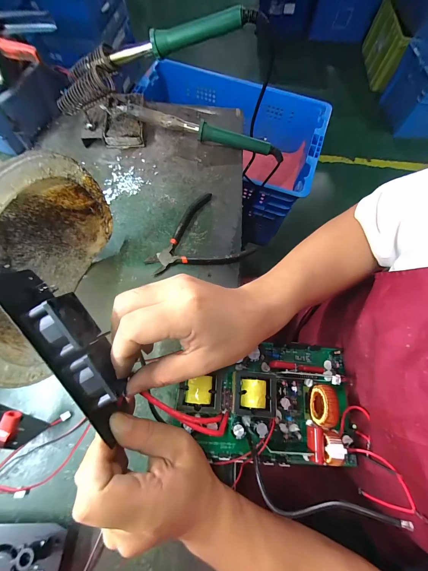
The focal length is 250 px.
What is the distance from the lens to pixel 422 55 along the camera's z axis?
161.8 centimetres

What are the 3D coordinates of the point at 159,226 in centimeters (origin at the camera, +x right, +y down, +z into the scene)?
(-8.3, -9.0, 37.6)

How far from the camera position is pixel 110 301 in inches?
12.99

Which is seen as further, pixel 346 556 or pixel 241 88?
pixel 241 88

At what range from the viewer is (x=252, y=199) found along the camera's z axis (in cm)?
72.7

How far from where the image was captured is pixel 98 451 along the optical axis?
0.533 feet

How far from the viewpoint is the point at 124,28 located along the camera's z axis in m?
1.22

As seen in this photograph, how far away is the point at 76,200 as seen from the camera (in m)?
0.28

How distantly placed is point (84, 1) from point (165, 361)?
1566 millimetres

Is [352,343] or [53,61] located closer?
[352,343]

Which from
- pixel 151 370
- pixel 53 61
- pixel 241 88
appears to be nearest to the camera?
pixel 151 370

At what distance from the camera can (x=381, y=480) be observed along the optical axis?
0.853ft

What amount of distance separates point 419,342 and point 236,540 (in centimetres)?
21.9

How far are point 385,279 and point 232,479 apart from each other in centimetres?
27.3

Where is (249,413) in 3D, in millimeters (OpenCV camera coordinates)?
(37, 134, 260)

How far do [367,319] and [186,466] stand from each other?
236mm

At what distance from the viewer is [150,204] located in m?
0.39

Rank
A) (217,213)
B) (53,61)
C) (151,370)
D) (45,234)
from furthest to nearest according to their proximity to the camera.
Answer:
(53,61)
(217,213)
(45,234)
(151,370)

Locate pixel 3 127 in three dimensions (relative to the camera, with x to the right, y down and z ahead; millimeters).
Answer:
(-324, -243, 380)

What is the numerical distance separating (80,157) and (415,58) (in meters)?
2.34

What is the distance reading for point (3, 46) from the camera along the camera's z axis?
0.33m

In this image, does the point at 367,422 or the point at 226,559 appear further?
the point at 367,422

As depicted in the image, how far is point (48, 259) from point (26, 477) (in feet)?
0.80
